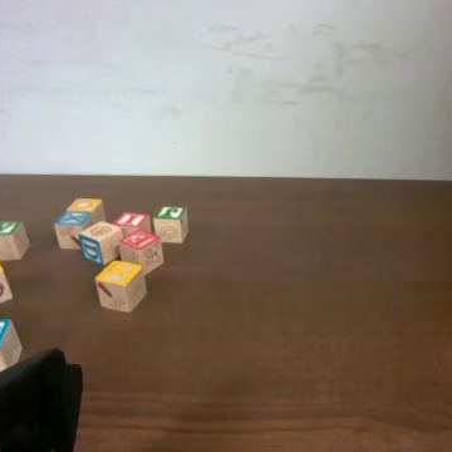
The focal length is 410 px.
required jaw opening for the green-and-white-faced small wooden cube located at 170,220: 3.7 centimetres.
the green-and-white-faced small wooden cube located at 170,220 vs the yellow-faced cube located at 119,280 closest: The yellow-faced cube.
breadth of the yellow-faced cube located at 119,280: 4.0 centimetres.
